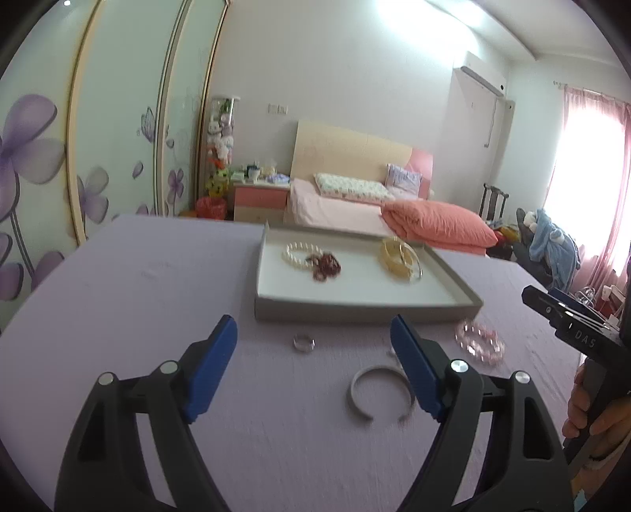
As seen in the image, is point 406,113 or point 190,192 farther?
point 406,113

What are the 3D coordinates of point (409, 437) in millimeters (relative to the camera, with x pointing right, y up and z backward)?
(82, -157, -155)

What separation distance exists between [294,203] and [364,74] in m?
1.50

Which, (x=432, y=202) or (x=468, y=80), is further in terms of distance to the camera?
(x=468, y=80)

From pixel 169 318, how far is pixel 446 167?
2.98 metres

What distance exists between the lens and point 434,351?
8.1 cm

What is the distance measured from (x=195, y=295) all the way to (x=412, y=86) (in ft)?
8.86

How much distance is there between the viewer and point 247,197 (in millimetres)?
1898

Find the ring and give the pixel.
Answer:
[303,342]

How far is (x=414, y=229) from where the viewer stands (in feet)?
4.21

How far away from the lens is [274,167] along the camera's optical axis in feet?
6.88

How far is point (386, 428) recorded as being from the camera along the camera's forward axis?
164 millimetres

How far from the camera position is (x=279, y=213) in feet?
6.57

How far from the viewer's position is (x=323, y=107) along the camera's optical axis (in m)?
1.93

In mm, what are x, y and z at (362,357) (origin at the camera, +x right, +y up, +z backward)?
(50, -105, -234)

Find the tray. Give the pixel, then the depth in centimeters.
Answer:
(366,310), 26.2 centimeters

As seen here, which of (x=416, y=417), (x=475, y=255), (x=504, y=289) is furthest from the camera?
(x=475, y=255)

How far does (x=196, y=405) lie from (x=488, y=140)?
357.9 centimetres

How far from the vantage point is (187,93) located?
51.10 inches

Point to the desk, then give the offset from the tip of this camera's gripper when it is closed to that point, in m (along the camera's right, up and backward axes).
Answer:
(157, 315), offset (-0.175, -0.030, -0.092)
